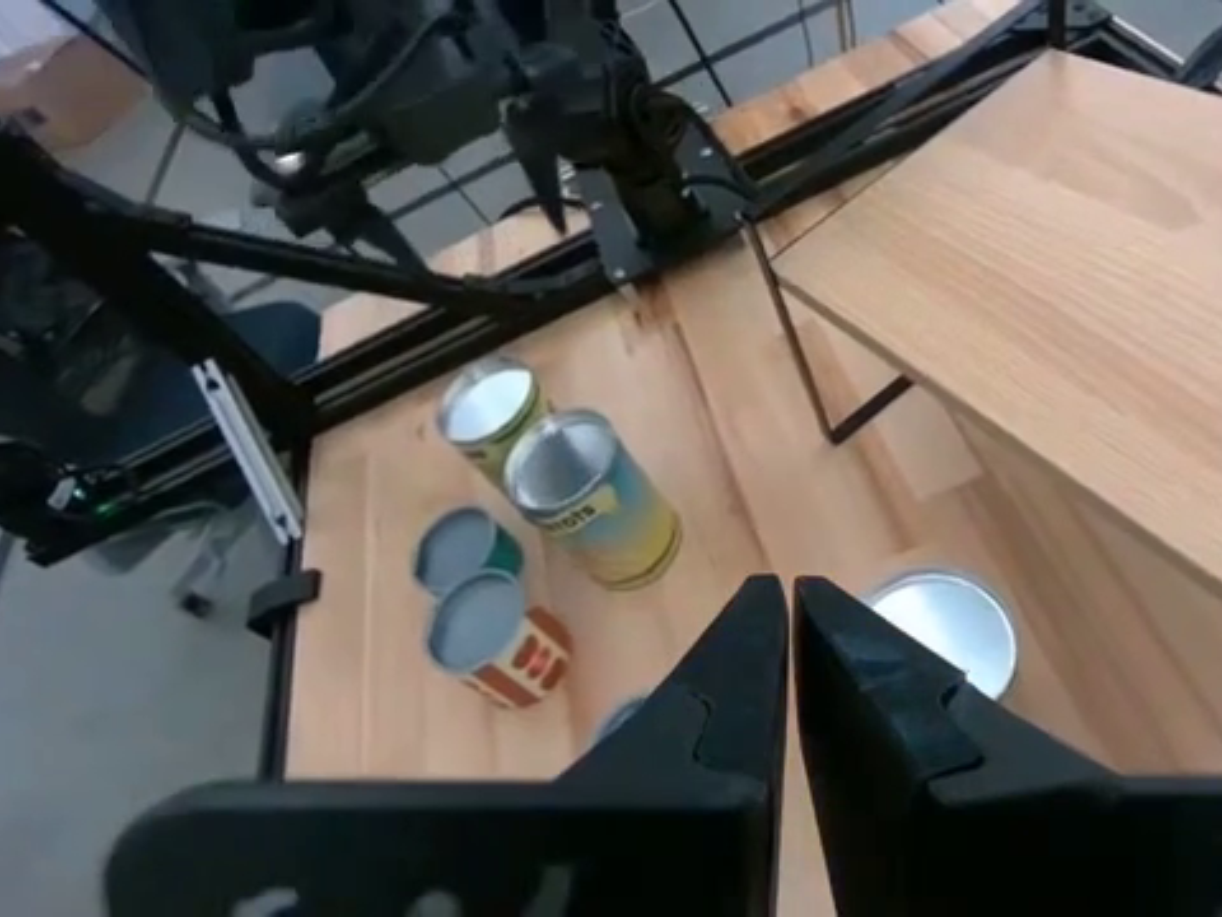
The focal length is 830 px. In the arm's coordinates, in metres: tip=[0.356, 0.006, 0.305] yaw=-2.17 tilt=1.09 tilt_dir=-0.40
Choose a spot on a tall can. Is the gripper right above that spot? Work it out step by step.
Tall can: at (495, 403)
Spot straight below the gripper: (959, 888)
Offset right in the picture ~ -0.228 m
Offset up in the picture ~ 0.289 m
Picture right, in the arm's axes = (cos(yaw), sin(yaw)) = (cos(-2.17), sin(-2.17)) = (-0.564, -0.826)
Picture up, in the arm's axes = (-sin(yaw), cos(yaw)) = (0.826, -0.564)
Move = offset right * picture right + offset up * picture up = -0.228 * (-0.564, -0.826) + 0.289 * (0.826, -0.564) = (0.367, 0.025) m
Goal = tip + move = (0.356, 0.006) + (0.367, 0.025) = (0.723, 0.031) m
Length of the move = sqrt(0.367**2 + 0.025**2) = 0.368 m
Lined up (within 0.02 m)? 0.368 >= 0.02, so no
